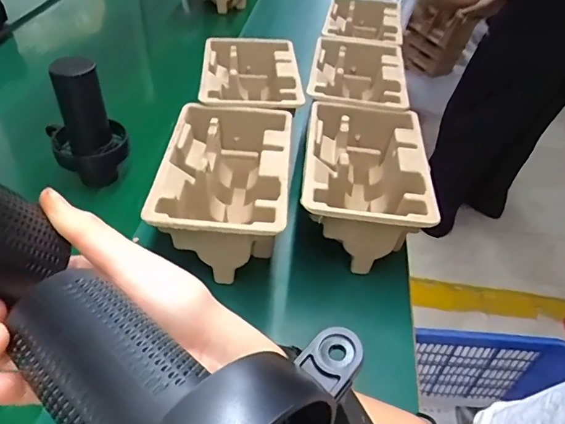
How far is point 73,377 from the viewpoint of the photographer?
17.6cm

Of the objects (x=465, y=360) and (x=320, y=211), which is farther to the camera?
(x=465, y=360)

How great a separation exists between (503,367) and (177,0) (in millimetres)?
1768

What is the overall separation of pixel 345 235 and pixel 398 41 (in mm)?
419

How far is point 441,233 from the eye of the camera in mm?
1685

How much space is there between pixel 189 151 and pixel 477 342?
75.0cm

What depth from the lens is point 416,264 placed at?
1.790m

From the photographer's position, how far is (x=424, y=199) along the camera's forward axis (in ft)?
1.605

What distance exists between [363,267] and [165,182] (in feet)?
0.807

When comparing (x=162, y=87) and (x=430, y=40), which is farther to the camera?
(x=162, y=87)

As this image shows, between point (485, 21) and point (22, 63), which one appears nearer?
point (22, 63)

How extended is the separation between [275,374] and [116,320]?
0.072 meters

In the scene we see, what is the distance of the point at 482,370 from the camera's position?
1.046m

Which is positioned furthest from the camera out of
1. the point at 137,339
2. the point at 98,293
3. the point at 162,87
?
the point at 162,87

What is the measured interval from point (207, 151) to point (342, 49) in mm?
306

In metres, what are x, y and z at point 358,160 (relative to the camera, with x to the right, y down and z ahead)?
(0.105, -0.071, 0.629)

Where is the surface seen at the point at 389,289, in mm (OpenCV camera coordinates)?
(127, 93, 545)

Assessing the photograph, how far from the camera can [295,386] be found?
0.553ft

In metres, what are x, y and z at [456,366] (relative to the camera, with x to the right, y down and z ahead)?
(0.397, 0.353, 1.047)

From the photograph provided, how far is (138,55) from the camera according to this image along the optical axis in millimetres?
1576

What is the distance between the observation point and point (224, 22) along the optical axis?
1126 mm

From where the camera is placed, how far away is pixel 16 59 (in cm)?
102.5

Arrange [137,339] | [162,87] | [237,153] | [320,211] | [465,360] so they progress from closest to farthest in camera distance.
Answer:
[137,339] → [320,211] → [237,153] → [465,360] → [162,87]
